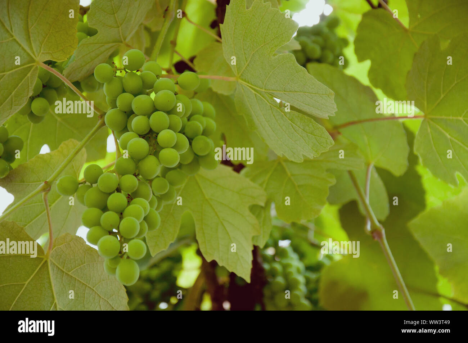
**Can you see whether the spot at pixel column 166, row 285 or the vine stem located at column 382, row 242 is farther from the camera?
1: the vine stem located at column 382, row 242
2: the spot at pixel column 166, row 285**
2

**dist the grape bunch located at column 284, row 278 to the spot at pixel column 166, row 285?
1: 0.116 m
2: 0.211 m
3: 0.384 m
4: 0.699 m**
2

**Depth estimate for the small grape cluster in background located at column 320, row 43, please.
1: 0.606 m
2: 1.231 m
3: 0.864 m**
3

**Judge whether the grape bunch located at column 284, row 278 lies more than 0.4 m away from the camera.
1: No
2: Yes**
2

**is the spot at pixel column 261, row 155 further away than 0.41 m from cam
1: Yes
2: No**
1

